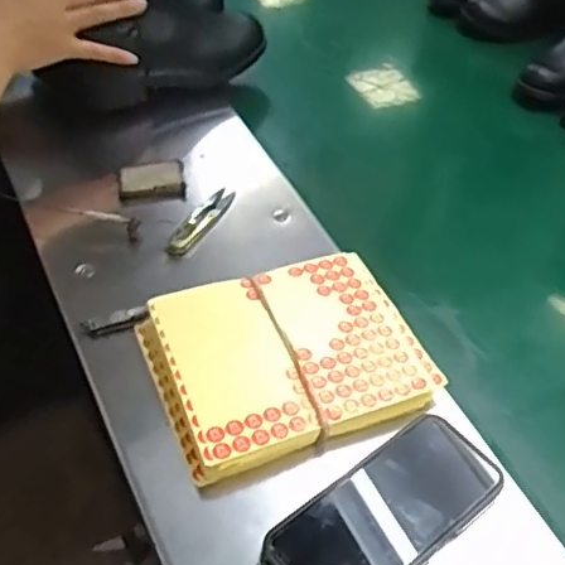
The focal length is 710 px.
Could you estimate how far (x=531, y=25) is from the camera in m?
0.970

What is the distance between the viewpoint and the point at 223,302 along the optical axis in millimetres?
576

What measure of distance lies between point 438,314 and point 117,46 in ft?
1.403

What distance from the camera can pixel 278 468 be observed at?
1.659 ft

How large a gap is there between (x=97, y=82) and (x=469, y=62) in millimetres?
510

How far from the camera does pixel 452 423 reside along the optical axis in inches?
20.17

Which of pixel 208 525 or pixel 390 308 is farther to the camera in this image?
pixel 390 308

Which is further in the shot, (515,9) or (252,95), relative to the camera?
(515,9)

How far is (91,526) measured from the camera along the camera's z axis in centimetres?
104.3

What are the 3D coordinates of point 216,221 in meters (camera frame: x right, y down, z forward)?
(-0.061, -0.056, 0.685)

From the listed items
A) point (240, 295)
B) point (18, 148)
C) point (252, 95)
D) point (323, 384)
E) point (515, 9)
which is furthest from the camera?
point (515, 9)

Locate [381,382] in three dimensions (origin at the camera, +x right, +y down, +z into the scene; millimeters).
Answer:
(75, 76, 525)

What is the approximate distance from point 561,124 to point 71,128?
568 millimetres

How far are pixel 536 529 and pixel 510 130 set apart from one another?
0.609 m

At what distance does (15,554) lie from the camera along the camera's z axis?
3.228ft

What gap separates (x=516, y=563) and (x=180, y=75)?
24.03 inches

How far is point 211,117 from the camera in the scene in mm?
840

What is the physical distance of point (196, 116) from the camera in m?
0.833

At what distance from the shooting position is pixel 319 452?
20.31 inches

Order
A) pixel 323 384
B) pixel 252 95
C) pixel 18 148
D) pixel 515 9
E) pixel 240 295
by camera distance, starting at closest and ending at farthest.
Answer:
1. pixel 323 384
2. pixel 240 295
3. pixel 18 148
4. pixel 252 95
5. pixel 515 9

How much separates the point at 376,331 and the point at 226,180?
9.65 inches

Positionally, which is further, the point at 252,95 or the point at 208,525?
the point at 252,95

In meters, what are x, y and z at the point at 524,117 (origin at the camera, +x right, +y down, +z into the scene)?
(0.312, -0.211, 0.907)
